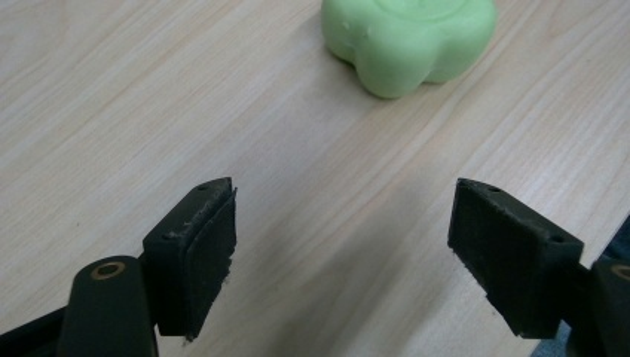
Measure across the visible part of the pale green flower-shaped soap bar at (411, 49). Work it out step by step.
Physical span ≈ 6.0 cm
Endpoints: (329, 49), (483, 49)
Span in pixels = 483 − 329 = 154 px
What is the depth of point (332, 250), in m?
0.13
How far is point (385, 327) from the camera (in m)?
0.12
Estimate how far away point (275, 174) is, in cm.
13.4
